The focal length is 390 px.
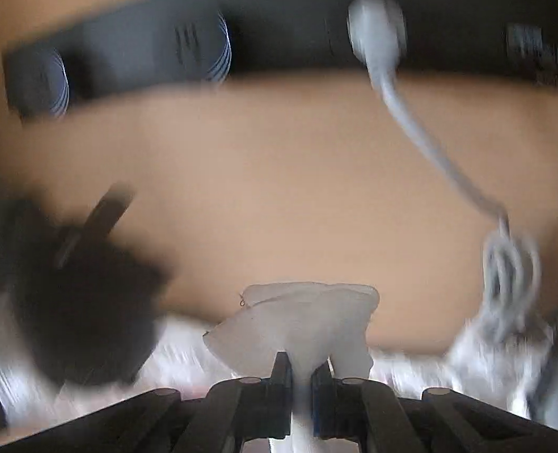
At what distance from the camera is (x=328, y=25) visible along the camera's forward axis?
233mm

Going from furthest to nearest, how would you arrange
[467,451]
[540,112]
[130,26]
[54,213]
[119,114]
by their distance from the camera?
[54,213] → [119,114] → [130,26] → [540,112] → [467,451]

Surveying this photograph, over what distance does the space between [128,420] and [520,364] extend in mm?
299

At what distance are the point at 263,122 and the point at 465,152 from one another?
0.489 ft

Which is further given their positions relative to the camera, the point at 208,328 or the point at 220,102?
the point at 208,328

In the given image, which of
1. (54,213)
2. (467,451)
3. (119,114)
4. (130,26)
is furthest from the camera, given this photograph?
(54,213)

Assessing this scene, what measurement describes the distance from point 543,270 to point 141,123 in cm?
35.6

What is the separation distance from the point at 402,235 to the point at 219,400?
240 millimetres

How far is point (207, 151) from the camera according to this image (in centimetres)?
30.4

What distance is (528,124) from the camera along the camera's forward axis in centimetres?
23.3

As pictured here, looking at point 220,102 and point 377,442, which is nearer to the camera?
point 377,442

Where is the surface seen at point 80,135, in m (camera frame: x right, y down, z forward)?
(-0.186, -0.089, 0.327)

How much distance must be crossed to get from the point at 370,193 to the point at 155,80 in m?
0.187

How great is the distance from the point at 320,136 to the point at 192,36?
0.388ft

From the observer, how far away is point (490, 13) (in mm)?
200

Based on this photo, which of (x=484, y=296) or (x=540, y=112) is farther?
(x=484, y=296)

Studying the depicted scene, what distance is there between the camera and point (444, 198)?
271 millimetres

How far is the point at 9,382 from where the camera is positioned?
0.338 m

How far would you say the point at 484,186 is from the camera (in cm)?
26.0

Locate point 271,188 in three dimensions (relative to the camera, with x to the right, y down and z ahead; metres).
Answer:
(-0.006, -0.030, 0.304)

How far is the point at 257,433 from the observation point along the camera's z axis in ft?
0.280

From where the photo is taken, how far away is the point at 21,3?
11.41 inches

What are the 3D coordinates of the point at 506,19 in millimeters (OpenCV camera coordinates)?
(145, -142, 199)
